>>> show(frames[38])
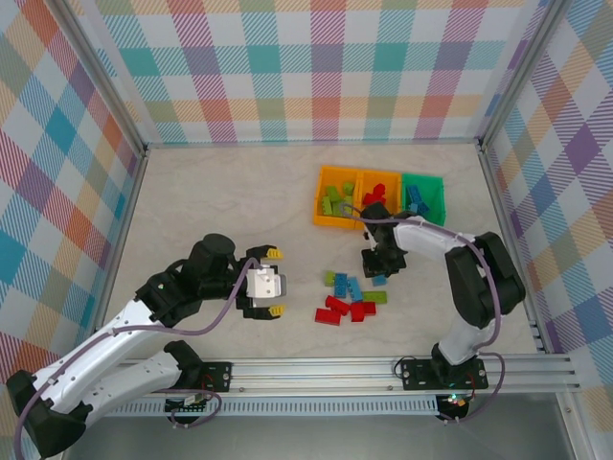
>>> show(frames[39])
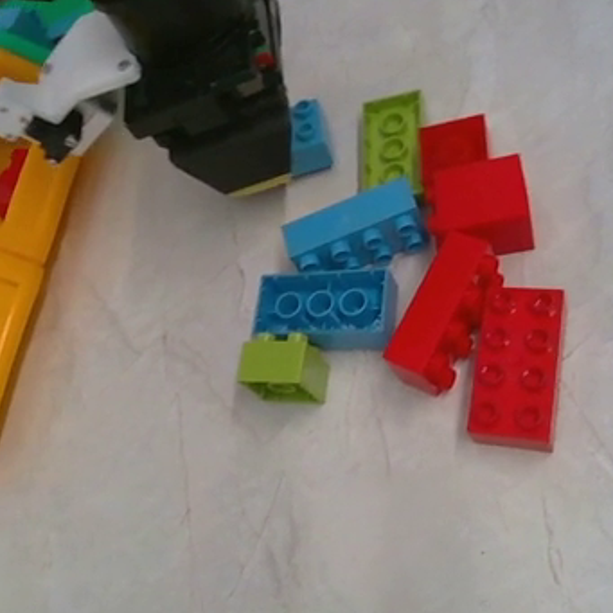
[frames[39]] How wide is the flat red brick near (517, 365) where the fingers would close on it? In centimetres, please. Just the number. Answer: 3.3
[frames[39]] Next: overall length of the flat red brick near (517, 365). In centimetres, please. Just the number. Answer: 6.5
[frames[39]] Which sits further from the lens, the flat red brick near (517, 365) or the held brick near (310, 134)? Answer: held brick
